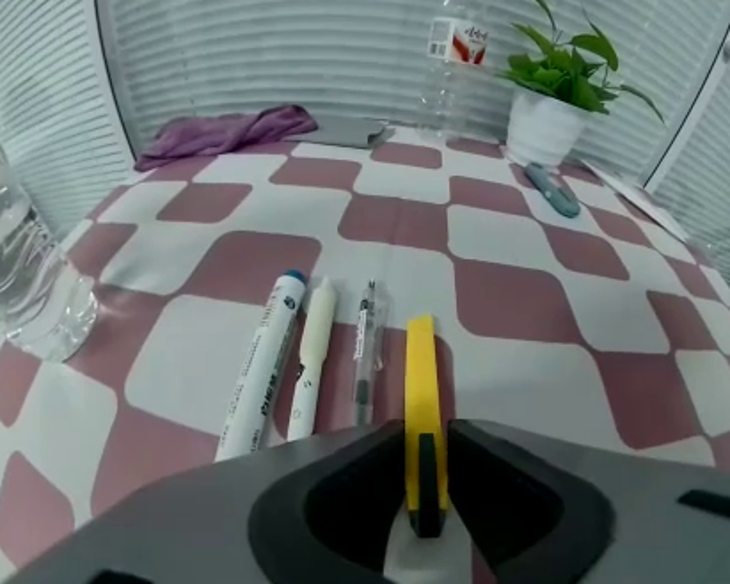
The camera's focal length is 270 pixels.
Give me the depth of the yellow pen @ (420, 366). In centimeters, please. The yellow pen @ (420, 366) sits about 12.4 centimeters away.
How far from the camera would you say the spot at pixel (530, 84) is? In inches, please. I'd estimate 8.2 inches.
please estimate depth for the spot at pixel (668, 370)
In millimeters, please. Looks like 110 millimeters.
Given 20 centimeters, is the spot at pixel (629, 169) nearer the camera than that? Nope
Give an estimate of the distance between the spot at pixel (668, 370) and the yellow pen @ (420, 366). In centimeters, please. Roughly 18.7 centimeters in a straight line.
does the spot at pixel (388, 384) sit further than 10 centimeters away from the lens Yep
